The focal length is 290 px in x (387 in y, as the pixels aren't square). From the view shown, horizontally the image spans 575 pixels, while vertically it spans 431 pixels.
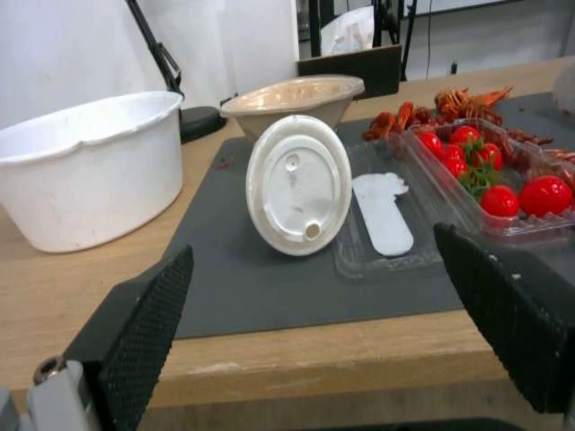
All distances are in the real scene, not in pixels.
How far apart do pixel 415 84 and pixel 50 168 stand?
0.74 m

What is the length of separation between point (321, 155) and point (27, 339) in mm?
266

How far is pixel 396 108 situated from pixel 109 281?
1.760 feet

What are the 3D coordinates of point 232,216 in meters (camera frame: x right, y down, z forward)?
(-0.063, -0.004, 0.337)

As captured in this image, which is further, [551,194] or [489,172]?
[489,172]

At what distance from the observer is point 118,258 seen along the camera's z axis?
308mm

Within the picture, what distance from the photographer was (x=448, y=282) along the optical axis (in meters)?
0.21

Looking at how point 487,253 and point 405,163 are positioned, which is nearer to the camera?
point 487,253

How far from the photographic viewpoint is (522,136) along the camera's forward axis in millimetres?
325

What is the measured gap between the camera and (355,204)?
12.19 inches

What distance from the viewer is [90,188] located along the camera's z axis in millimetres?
296

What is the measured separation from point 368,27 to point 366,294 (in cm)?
59.1

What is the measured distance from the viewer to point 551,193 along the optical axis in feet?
0.77

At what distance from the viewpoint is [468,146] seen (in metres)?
0.31

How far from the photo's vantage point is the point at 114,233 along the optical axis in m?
0.33

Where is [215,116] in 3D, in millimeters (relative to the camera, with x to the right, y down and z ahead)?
(-156, -169, 630)

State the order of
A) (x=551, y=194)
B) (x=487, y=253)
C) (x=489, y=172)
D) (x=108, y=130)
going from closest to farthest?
(x=487, y=253) → (x=551, y=194) → (x=489, y=172) → (x=108, y=130)

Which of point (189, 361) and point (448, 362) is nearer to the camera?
point (448, 362)

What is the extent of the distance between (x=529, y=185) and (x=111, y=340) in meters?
0.31

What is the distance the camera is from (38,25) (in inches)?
27.92

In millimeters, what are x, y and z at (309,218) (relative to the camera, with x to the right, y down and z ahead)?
(19, -1, 243)

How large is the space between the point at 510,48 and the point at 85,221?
341.4cm

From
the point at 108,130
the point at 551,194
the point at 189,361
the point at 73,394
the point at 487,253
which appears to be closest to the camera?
the point at 73,394
